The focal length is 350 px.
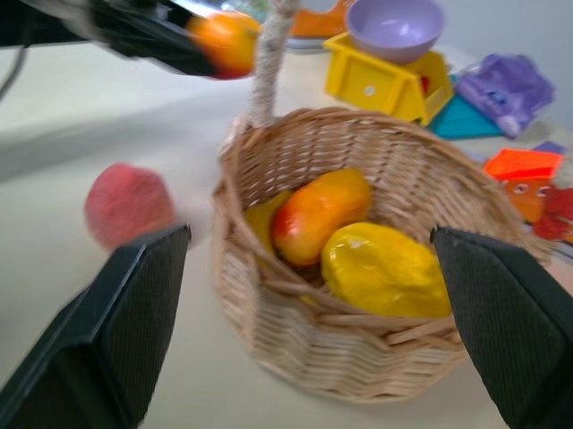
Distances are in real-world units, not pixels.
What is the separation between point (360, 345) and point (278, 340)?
1.95 inches

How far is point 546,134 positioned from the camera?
0.571 metres

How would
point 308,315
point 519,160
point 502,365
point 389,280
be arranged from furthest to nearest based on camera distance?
point 519,160 → point 389,280 → point 308,315 → point 502,365

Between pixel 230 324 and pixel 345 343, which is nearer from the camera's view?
pixel 345 343

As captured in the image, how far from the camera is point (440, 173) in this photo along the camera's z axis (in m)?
0.269

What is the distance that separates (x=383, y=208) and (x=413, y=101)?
227 mm

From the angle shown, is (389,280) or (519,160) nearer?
(389,280)

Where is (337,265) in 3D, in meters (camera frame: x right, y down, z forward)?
(0.037, 0.035, 0.238)

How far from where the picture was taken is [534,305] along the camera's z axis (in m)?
0.062

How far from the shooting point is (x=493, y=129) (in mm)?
520

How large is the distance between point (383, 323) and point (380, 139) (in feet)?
0.586

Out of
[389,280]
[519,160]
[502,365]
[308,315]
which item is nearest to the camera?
[502,365]

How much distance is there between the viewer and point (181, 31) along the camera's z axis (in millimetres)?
247

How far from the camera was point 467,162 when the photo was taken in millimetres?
244

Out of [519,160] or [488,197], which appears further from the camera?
[519,160]

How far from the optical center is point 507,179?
0.325 meters

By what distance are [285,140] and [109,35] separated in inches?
5.57

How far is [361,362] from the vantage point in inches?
6.83

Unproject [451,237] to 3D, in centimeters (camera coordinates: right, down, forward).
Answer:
(4.5, 0.6, 9.3)

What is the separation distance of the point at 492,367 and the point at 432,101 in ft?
1.638

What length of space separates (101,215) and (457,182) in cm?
25.6

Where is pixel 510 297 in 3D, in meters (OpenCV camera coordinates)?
(0.045, 0.016, 0.068)

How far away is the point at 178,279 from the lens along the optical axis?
0.092 m
